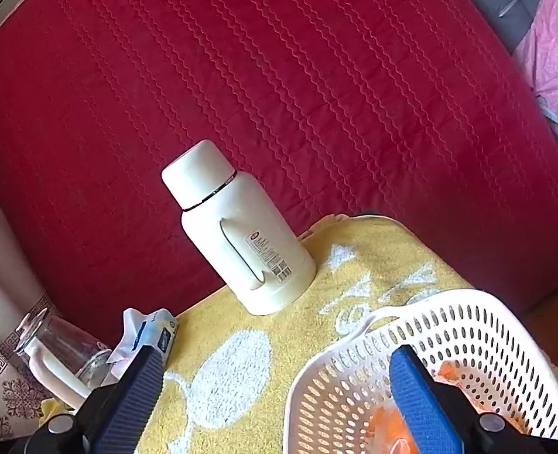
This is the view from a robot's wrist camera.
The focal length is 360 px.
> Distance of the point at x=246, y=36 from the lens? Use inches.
36.9 inches or so.
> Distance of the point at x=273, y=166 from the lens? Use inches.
38.9 inches or so.
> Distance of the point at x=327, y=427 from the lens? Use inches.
9.4 inches or so.
